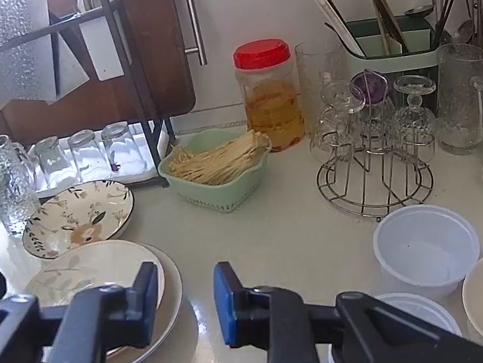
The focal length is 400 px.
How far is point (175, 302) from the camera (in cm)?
39.6
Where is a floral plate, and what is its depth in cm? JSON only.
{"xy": [87, 212], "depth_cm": 63.2}
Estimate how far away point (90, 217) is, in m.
0.62
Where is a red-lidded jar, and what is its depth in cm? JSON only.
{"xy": [265, 62], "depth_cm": 59.4}
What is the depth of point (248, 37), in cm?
65.8
